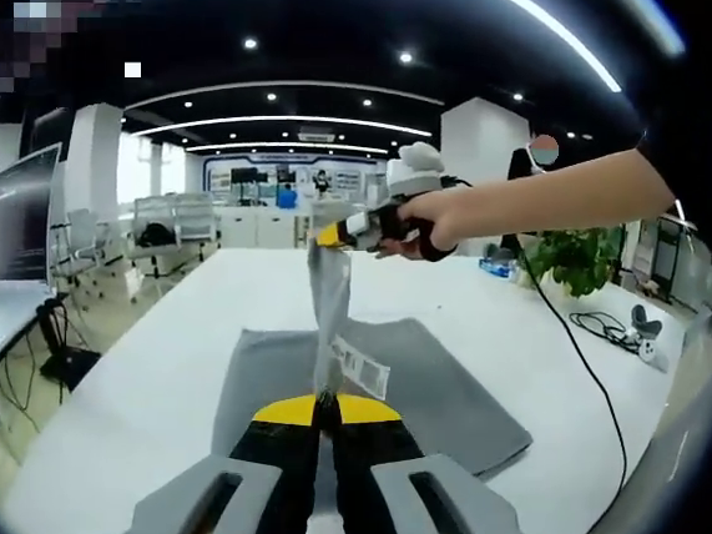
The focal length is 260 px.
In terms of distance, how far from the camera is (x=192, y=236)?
2.387 meters

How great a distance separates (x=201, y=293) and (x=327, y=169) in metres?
5.238

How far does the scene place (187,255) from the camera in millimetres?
2987

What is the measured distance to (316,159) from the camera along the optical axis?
530.0 centimetres

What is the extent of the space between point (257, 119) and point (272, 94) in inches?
38.21

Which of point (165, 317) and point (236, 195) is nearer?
point (165, 317)

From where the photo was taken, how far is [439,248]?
0.942 ft

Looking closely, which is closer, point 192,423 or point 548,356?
point 192,423

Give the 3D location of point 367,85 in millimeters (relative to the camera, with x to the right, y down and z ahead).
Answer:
(224, -2811, 3405)

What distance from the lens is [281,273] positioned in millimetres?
788

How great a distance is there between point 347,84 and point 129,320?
411.9 centimetres

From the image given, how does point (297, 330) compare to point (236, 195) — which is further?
point (236, 195)

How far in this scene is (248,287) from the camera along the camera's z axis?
2.139ft

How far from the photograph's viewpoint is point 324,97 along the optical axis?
13.346 ft

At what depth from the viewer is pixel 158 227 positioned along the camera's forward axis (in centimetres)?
193.2

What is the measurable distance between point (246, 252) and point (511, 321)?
3.130 feet

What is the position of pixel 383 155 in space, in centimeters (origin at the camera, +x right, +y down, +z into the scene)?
(62.5, -243.8, 542.3)
